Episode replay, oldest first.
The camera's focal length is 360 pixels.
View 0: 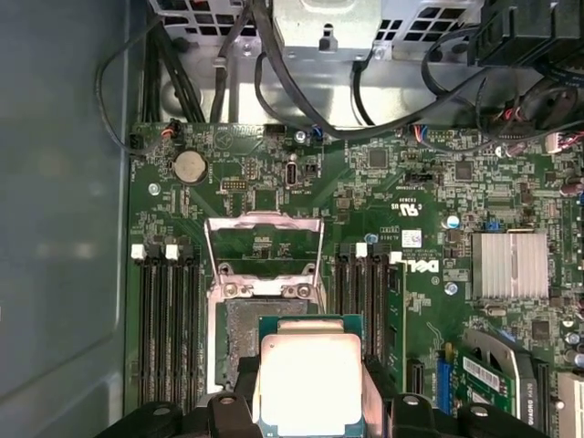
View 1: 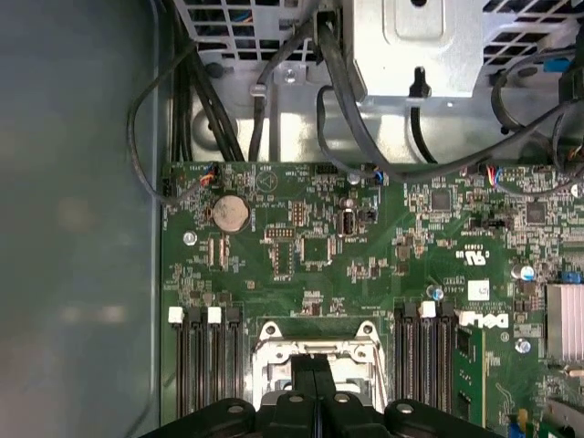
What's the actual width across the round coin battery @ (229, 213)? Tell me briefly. Maybe 2.0 cm.
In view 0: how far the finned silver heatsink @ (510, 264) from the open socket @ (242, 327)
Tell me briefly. ~17.4 cm
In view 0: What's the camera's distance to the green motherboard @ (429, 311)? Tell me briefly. Estimated at 23.7 cm.
